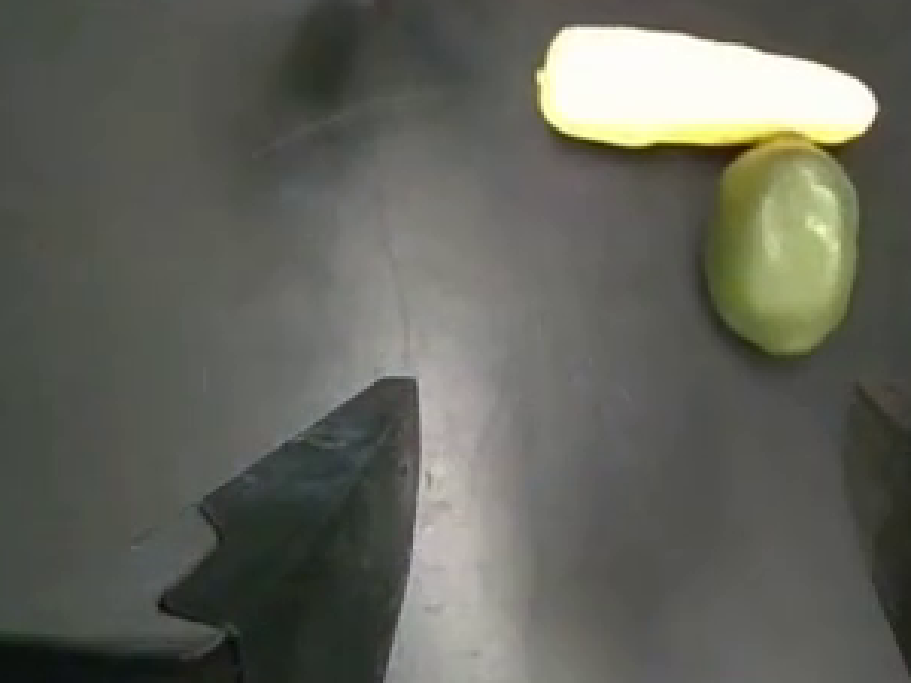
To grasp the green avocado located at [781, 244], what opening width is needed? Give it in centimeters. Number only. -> 4.9
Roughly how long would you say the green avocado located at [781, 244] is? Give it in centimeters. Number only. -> 7.4
